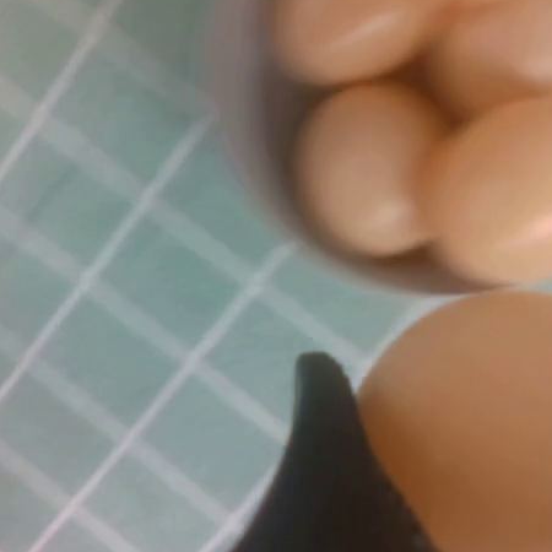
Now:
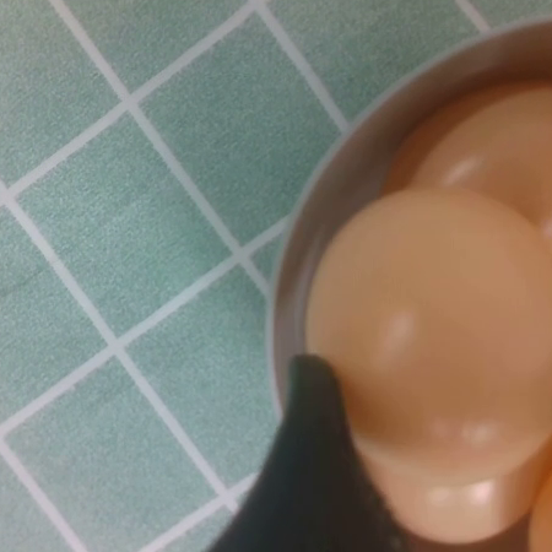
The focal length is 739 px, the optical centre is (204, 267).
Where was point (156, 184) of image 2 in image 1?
[143, 77]
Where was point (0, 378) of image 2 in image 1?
[75, 244]
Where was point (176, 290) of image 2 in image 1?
[177, 149]
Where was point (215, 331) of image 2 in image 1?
[212, 171]
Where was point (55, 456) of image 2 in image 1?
[127, 289]
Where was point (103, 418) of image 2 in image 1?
[152, 254]
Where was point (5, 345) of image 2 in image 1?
[72, 220]
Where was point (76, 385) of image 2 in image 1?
[127, 236]
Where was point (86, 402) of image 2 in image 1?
[137, 246]
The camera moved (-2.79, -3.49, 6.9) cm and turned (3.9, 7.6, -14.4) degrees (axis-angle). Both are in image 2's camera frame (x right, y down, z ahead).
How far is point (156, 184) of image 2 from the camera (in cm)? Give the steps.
In image 1: (143, 77)
Lens distortion: small
With the camera's turn undone = (143, 77) rotated by (-3.9, -7.6, 14.4) degrees = (89, 105)
Shift in y = 105 - 184 = -79 px
Pixels from centre = 105 - 267 = -162 px
Depth = (focal length * move down - pixels from centre * move ahead) / shift = (739 * (-3.49) - (-162) * 6.9) / (-79) = (-2579.11 - (-1117.8)) / (-79) = -1461.31 / (-79) = 18.5 cm
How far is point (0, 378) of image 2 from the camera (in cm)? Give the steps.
In image 1: (75, 244)
Lens distortion: small
With the camera's turn undone = (75, 244) rotated by (-3.9, -7.6, 14.4) degrees = (-24, 249)
Shift in y = 249 - 378 = -129 px
Pixels from centre = 249 - 267 = -18 px
Depth = (focal length * move down - pixels from centre * move ahead) / shift = (739 * (-3.49) - (-18) * 6.9) / (-129) = (-2579.11 - (-124.2)) / (-129) = -2454.91 / (-129) = 19.0 cm
